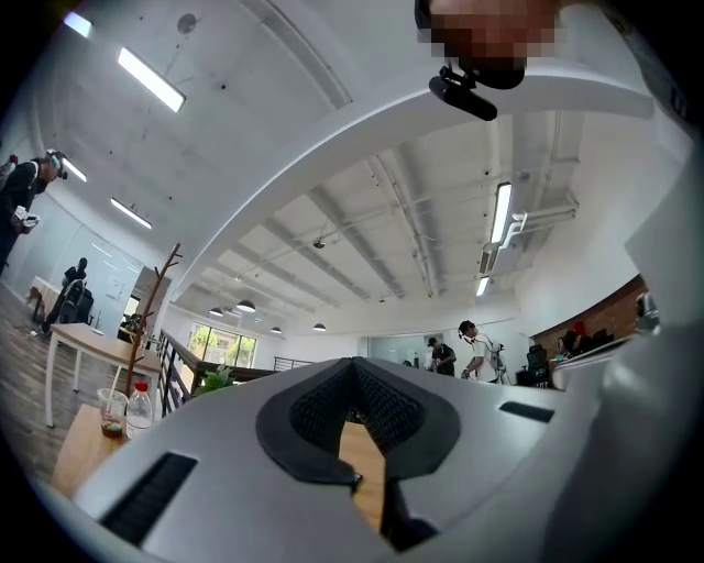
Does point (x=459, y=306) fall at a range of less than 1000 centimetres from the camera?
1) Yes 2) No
1
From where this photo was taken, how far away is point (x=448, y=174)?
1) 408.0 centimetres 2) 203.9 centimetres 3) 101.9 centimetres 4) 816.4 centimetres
2
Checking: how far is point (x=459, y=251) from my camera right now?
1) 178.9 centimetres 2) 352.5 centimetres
2
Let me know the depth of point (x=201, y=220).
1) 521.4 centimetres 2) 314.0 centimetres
2
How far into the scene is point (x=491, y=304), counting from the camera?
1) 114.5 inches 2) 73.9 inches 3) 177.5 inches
3
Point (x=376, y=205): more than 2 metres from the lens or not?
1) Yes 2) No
1
